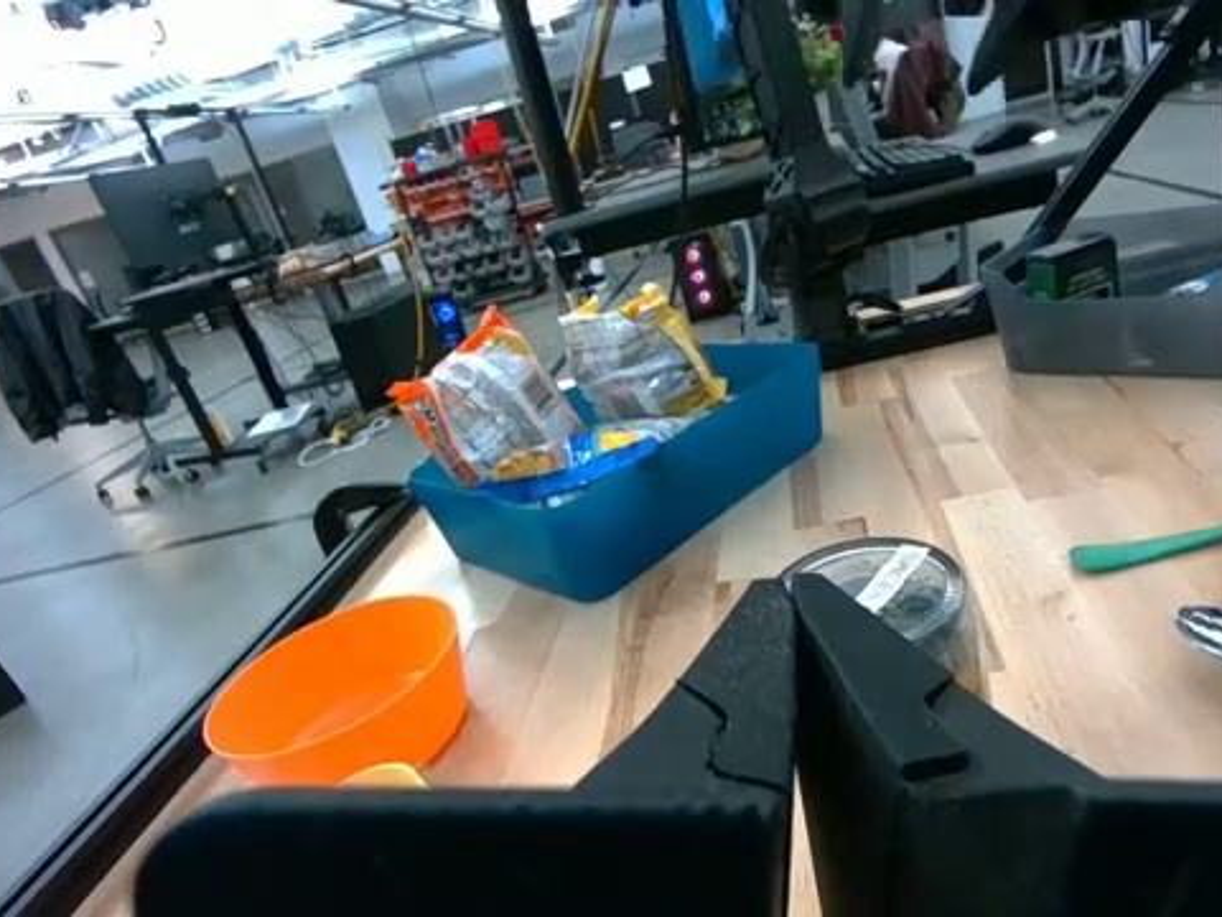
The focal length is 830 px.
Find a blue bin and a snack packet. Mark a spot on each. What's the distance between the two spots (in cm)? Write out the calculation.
Blue bin: at (579, 546), depth: about 46.3 cm
Snack packet: at (645, 378), depth: about 59.5 cm
Offset across the image: about 11.2 cm
Depth offset = 59.5 - 46.3 = 13.2 cm
Distance = sqrt(offset across the image^2 + depth offset^2) = sqrt(11.2^2 + 13.2^2) = 17.3 cm
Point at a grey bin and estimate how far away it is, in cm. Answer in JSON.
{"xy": [1149, 332], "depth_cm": 53.6}
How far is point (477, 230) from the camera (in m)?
4.629
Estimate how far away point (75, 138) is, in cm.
443.7
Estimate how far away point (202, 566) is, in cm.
319.1
